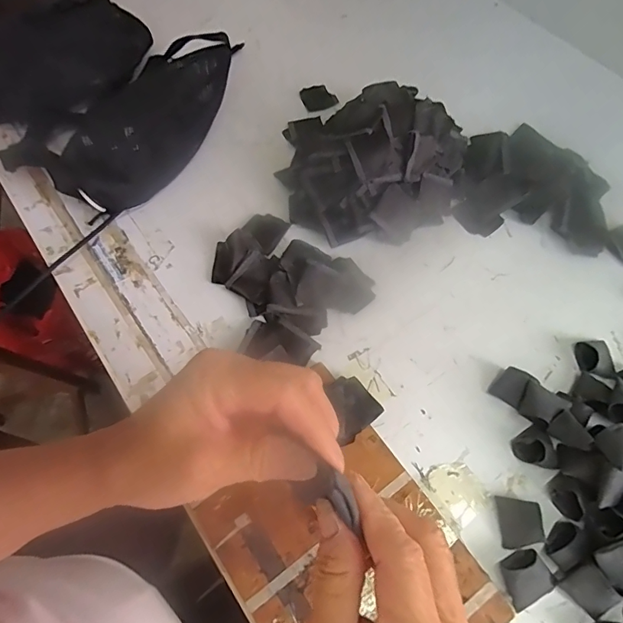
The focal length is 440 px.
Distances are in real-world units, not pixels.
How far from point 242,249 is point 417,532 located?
0.38 metres

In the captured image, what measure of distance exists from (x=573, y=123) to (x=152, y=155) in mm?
833

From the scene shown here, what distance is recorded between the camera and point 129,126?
51.3 cm

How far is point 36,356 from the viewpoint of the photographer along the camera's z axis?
111.4cm

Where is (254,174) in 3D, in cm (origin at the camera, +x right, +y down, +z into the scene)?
(-7.8, -18.6, 59.4)

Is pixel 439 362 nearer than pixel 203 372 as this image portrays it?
No

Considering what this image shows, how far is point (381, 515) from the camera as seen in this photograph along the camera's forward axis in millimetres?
178

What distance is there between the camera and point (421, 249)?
1.766ft

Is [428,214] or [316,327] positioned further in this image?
[428,214]

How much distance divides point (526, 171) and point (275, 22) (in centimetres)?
58.0

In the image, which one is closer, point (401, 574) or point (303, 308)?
point (401, 574)

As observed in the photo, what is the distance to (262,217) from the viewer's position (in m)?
0.55

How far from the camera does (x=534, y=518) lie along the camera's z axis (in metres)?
0.39

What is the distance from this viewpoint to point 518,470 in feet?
1.40

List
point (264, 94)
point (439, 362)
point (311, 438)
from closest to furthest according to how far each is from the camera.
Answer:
point (311, 438)
point (439, 362)
point (264, 94)

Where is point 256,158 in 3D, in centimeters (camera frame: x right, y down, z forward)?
(-7.7, -21.2, 60.6)

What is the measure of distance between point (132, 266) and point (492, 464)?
454 millimetres

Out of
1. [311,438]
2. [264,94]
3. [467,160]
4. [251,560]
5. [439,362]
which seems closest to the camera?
[311,438]

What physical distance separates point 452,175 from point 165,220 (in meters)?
0.38

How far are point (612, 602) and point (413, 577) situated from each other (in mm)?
328

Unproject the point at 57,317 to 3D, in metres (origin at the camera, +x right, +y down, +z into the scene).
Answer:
(-0.631, 0.015, 1.083)

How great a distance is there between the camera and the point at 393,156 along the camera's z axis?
0.50 metres

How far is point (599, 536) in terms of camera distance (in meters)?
0.38
